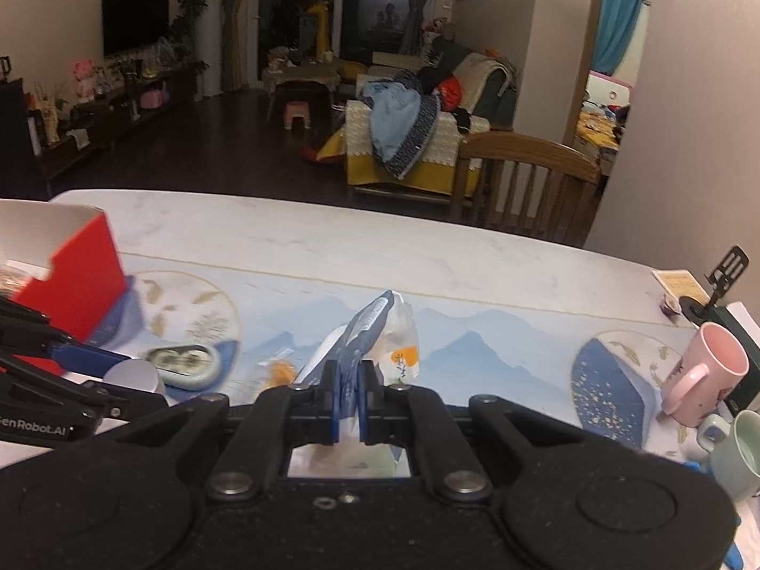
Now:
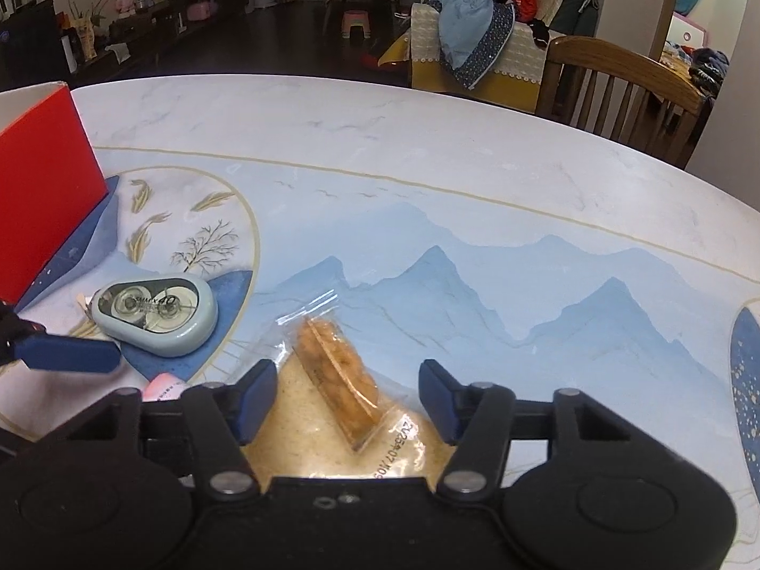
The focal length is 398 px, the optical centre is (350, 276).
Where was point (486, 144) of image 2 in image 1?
[388, 248]
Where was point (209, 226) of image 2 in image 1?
[207, 314]
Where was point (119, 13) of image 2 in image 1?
[79, 98]
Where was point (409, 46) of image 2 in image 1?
[344, 141]
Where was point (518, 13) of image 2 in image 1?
[442, 103]
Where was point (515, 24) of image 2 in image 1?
[440, 115]
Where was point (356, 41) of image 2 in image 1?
[298, 132]
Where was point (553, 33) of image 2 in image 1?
[474, 119]
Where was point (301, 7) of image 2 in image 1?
[246, 95]
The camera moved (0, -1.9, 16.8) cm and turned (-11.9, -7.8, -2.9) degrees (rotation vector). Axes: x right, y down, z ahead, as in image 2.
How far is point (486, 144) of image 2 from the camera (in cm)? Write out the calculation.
In image 1: (388, 248)
Lens distortion: too large to triangulate
Depth by eye ≈ 34.7 cm
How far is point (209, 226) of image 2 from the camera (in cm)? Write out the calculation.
In image 1: (207, 314)
Lens distortion: too large to triangulate
Depth by eye ≈ 27.1 cm
